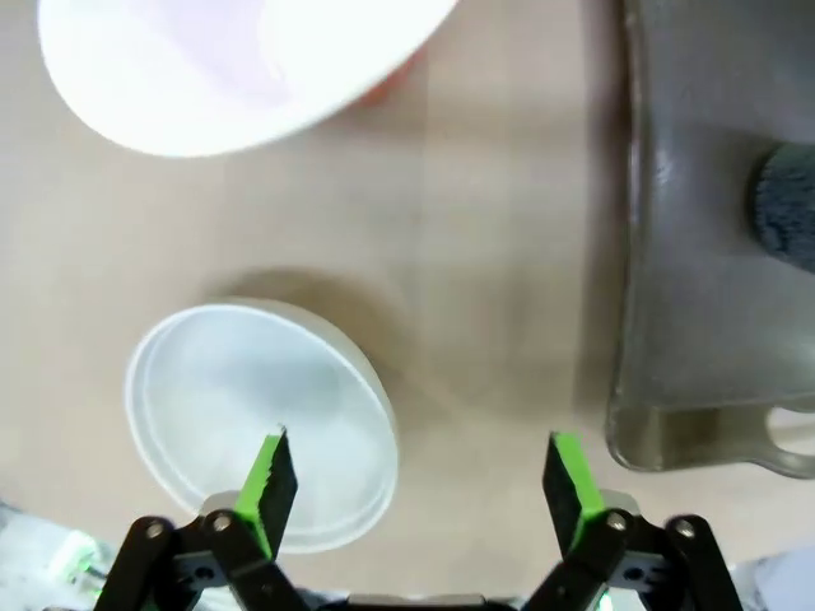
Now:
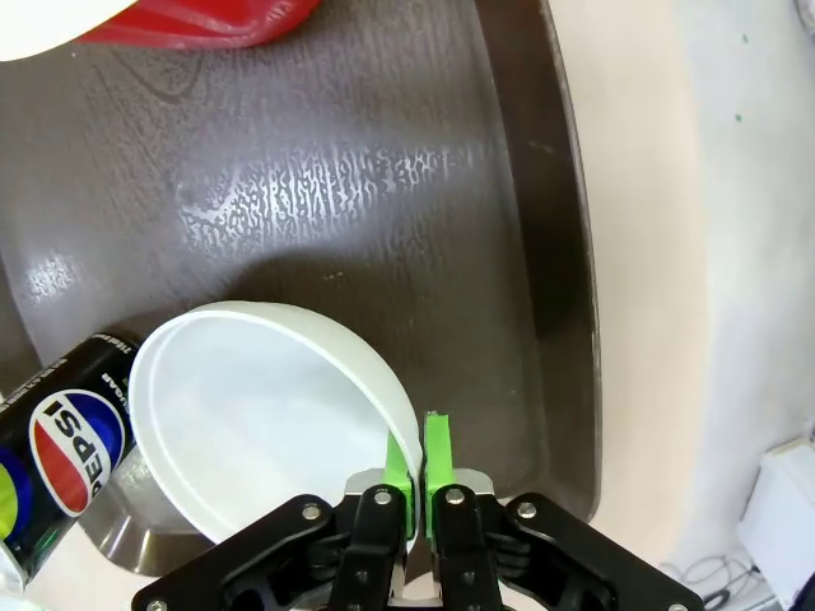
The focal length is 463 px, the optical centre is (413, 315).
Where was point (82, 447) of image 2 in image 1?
out of view
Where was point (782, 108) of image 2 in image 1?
out of view
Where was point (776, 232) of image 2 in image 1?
out of view
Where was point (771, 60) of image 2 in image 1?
out of view
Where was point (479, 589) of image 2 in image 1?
on the gripper
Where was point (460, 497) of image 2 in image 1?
on the gripper
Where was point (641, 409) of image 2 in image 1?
out of view
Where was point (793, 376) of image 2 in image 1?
out of view
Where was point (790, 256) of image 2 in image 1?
out of view
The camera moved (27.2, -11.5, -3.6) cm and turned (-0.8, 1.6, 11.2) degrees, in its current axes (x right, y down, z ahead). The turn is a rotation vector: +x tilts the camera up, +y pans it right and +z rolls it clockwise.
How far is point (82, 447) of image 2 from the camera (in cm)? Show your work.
Match in image 1: out of view, so can't triangulate
Estimated depth ≈ 12.7 cm
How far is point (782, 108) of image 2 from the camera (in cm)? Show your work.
Match in image 1: out of view, so can't triangulate
Estimated depth ≈ 91.6 cm
